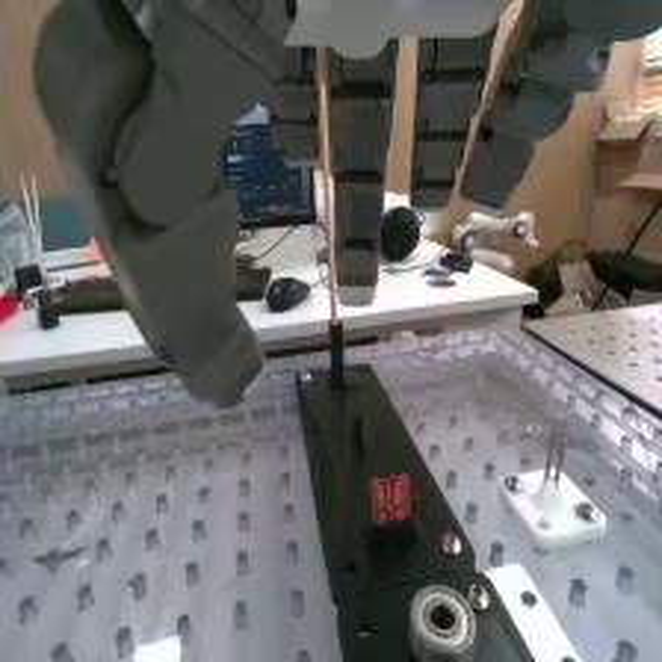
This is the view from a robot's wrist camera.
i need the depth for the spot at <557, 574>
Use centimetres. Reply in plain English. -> It's roughly 18.6 centimeters from the lens.
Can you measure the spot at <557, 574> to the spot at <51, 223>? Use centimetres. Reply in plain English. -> Approximately 273.1 centimeters.
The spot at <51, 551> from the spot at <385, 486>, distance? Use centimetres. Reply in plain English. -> Somewhere around 17.9 centimeters.
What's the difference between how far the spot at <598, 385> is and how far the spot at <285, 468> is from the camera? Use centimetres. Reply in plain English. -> Roughly 6.1 centimeters.
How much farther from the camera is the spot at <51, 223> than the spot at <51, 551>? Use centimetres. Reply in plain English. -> The spot at <51, 223> sits 204.3 centimeters further back.
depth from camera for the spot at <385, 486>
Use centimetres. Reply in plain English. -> Approximately 20.0 centimeters.
